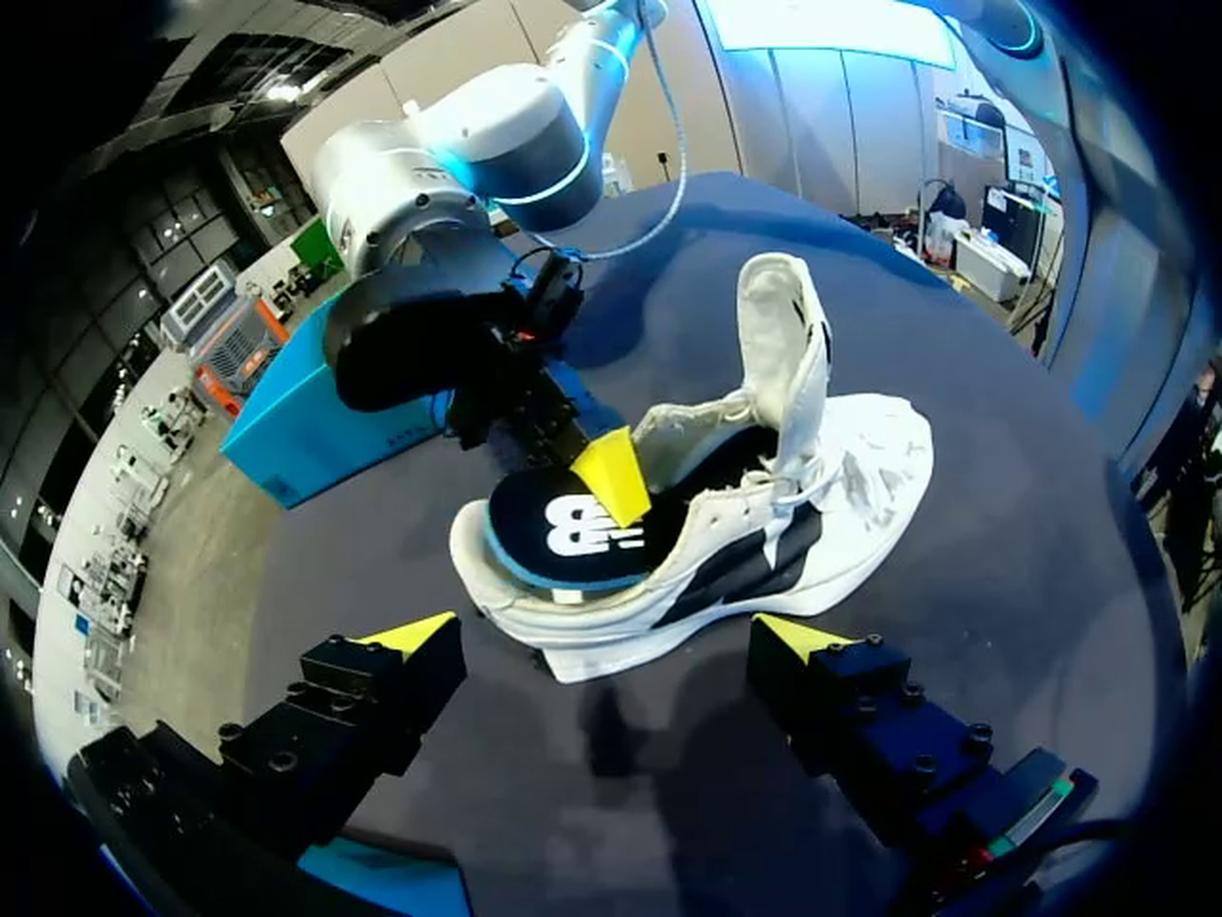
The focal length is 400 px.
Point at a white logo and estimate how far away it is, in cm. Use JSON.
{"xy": [583, 530], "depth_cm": 16.3}
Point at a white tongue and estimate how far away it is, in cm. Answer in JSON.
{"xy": [783, 323], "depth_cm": 14.5}
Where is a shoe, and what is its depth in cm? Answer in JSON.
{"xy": [778, 533], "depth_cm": 17.0}
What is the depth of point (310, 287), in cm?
534.8
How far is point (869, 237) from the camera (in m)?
0.429
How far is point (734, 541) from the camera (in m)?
0.159
